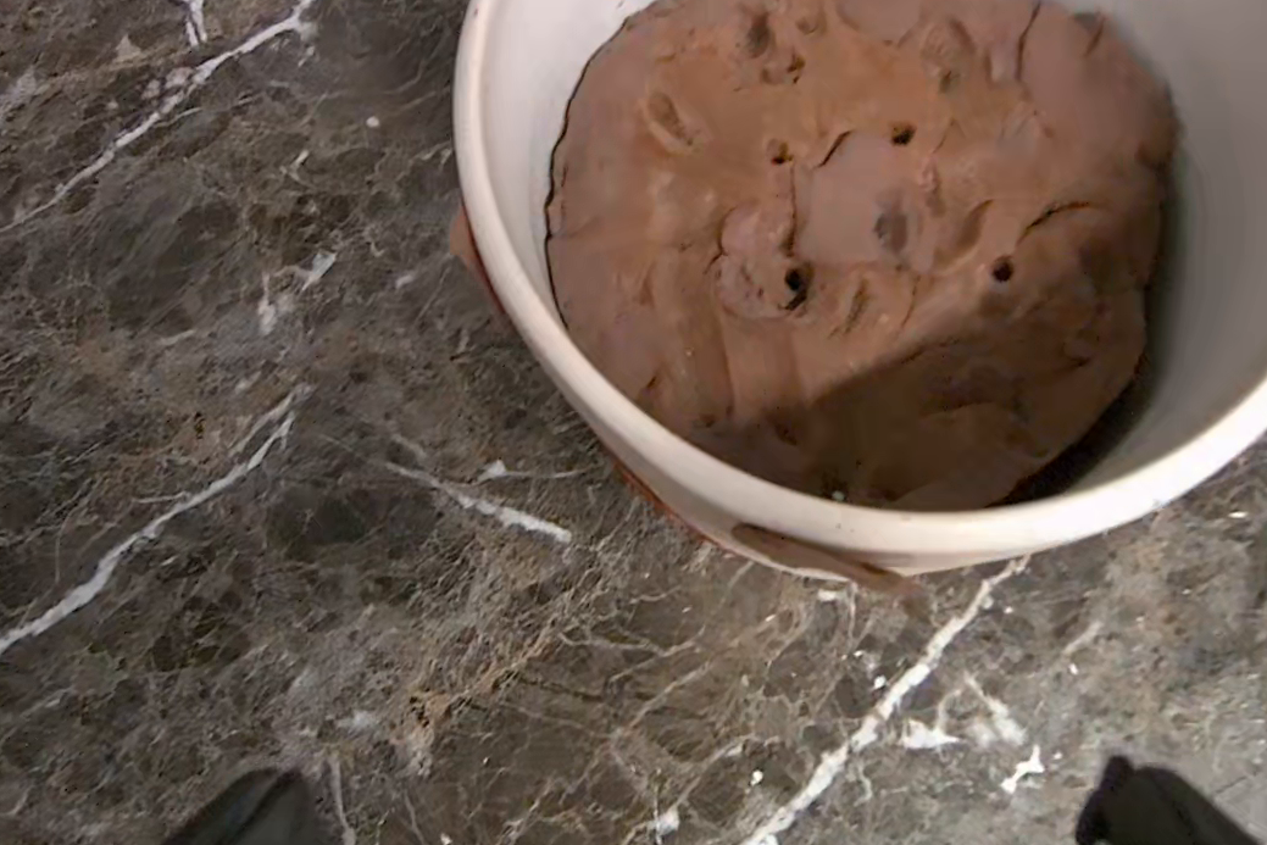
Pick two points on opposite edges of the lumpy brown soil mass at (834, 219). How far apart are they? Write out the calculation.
Physical size ≈ 17.5 cm
Opposite edges: (553, 179), (1153, 266)
Apparent size = √((1153 − 553)² + (266 − 179)²) = 606 px
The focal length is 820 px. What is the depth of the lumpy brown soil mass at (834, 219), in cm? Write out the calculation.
Depth = focal length × physical size ÷ apparent size = 820 × 17.5 ÷ 606 = 23.7 cm
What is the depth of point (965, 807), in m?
0.29
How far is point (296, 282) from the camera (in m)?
0.37
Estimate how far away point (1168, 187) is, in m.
0.24
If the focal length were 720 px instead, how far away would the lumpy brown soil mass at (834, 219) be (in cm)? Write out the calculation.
Depth = focal length × physical size ÷ apparent size = 720 × 17.5 ÷ 606 = 20.8 cm
